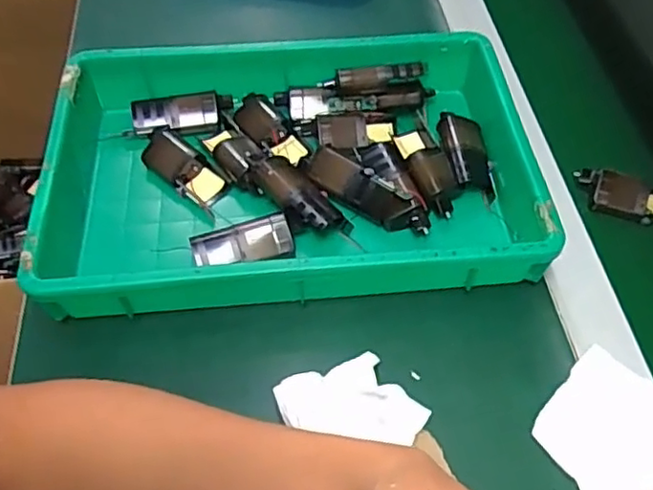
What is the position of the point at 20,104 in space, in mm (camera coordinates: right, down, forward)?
(-515, -236, 1062)

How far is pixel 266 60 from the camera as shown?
561 millimetres

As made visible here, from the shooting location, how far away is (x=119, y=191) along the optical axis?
57.4 cm

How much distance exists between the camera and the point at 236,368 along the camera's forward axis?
46.1 centimetres

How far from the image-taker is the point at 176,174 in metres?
0.524

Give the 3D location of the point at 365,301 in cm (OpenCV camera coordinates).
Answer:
(3.0, 4.3, 47.4)

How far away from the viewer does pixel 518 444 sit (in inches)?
16.20

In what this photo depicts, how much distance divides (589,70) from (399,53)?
15.97 inches

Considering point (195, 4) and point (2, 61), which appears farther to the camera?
point (2, 61)

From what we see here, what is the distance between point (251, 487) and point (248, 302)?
0.700 feet

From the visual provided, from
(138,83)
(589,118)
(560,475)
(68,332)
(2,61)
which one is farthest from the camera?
(2,61)

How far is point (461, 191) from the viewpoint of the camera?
0.525 metres

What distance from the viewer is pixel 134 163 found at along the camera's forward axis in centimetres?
56.0

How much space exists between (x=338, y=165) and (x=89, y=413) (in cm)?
27.6

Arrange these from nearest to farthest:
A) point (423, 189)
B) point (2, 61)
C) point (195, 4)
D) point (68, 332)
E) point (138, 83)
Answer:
point (68, 332) < point (423, 189) < point (138, 83) < point (195, 4) < point (2, 61)

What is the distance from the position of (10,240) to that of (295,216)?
651 mm

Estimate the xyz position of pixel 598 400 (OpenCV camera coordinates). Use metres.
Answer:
(0.184, 0.105, 0.418)

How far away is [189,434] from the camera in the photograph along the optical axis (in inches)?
11.81

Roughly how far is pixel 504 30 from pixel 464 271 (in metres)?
0.461

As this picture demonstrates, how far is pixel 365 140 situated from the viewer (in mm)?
553

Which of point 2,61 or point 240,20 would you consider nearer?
point 240,20

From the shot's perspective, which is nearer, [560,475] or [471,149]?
[560,475]

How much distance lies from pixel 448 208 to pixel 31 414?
0.336 metres
